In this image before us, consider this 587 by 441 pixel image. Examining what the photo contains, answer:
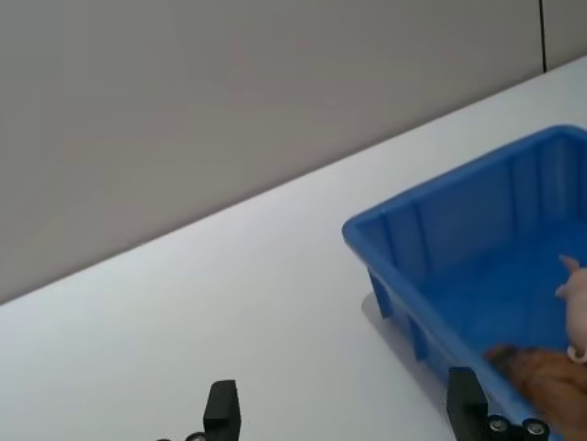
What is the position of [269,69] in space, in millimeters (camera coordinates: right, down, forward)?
(-23, -146, 499)

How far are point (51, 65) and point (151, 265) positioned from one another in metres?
0.189

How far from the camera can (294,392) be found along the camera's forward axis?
318 mm

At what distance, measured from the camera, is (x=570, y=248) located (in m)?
0.335

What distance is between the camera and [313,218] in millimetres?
465

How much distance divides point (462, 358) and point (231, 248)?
0.914 feet

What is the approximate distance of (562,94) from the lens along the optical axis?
21.20 inches

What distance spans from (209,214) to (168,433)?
26.4 cm

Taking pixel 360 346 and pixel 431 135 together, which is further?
pixel 431 135

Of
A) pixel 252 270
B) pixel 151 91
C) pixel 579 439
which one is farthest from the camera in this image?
pixel 151 91

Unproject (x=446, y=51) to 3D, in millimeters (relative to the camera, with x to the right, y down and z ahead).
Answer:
(167, -185, 552)

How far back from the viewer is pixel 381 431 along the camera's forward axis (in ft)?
0.916

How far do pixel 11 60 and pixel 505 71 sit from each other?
50.5 cm

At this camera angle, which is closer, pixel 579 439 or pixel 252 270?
pixel 579 439

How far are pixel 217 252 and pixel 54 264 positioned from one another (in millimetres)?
170

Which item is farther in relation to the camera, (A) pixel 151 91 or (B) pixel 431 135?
(B) pixel 431 135

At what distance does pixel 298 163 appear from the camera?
0.549 metres

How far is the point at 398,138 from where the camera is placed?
1.826ft

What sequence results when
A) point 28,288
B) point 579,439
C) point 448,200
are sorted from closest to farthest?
point 579,439 < point 448,200 < point 28,288

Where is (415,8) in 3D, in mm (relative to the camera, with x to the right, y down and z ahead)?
(126, -218, 521)

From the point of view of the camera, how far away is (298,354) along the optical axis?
34.1 cm

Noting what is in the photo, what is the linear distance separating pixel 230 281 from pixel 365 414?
0.558 feet

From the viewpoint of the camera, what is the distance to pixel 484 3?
1.780 feet
